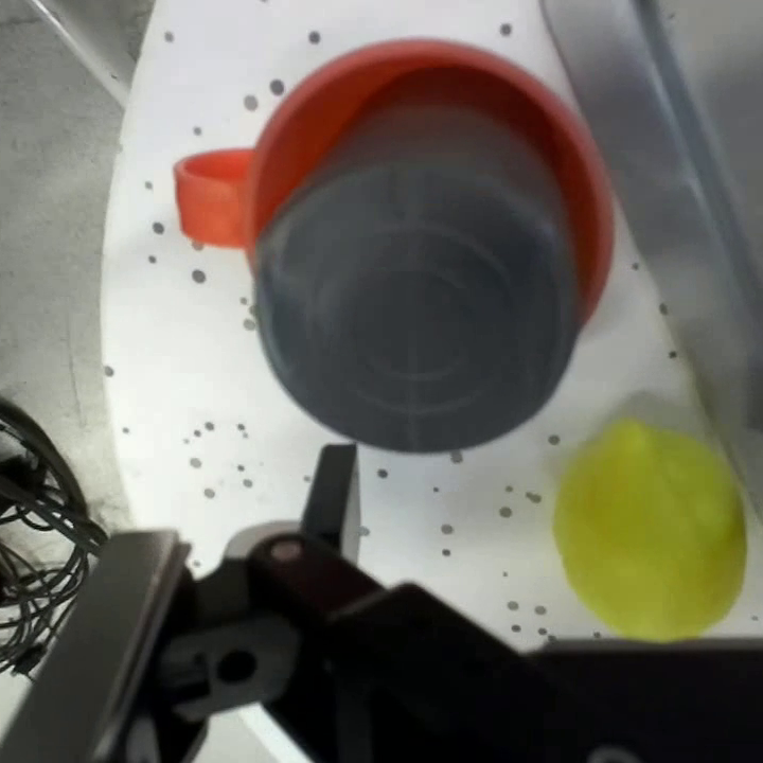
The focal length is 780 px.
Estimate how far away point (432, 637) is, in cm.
8.8
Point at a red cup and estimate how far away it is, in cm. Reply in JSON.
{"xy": [214, 202], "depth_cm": 13.2}
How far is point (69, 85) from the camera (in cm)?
75.2
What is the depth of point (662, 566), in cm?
15.0
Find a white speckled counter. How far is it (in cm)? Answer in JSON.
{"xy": [208, 466], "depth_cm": 20.0}
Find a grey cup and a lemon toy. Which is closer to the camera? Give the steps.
Grey cup: at (415, 317), depth ≈ 9.8 cm
Lemon toy: at (652, 530), depth ≈ 14.9 cm
Depths: 9.8 < 14.9
Answer: grey cup
